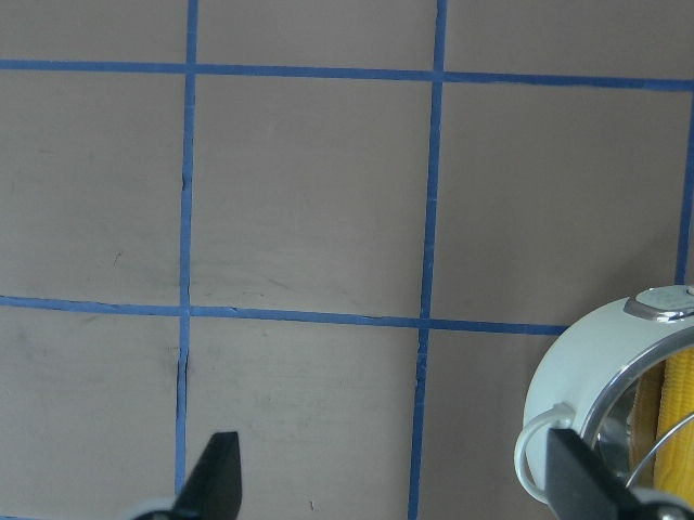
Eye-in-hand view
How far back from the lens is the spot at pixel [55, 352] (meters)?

It's about 0.515 m away.

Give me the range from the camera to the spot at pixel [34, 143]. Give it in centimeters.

Looks like 50.1 cm.

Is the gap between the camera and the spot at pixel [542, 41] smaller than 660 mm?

yes

